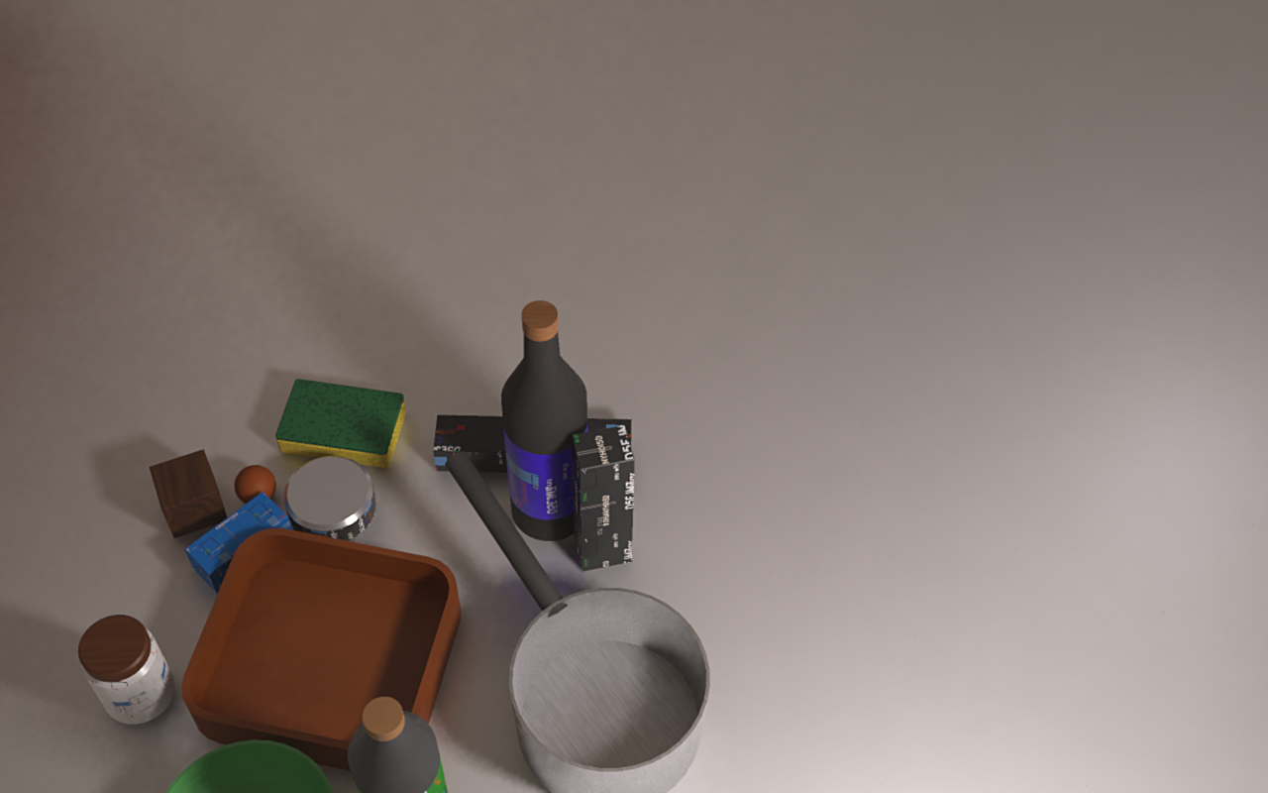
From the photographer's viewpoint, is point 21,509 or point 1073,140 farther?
point 1073,140

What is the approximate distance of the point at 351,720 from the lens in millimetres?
1380

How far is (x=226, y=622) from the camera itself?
1.415 m

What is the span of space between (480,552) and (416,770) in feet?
1.088

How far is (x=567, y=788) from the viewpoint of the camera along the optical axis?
4.303 feet

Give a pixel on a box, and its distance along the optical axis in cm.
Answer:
(230,536), 145.0 cm

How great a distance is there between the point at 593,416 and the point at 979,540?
1.320 feet

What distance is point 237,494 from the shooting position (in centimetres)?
149.2

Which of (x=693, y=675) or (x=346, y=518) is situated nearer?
(x=693, y=675)

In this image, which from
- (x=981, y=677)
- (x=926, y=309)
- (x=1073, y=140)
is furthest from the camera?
(x=1073, y=140)

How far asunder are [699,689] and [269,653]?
1.299 ft

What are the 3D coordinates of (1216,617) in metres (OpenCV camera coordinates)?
(0.549, 0.207, 1.457)

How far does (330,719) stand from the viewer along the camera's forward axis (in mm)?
1380

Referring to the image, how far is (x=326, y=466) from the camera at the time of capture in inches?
59.01

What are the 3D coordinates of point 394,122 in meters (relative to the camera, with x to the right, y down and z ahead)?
(-0.282, -0.323, 1.825)

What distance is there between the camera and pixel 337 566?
1465 millimetres

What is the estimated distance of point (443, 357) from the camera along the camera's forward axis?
1623 mm

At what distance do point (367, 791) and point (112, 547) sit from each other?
0.442m

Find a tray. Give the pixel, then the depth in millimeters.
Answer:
[319, 641], 1424 millimeters
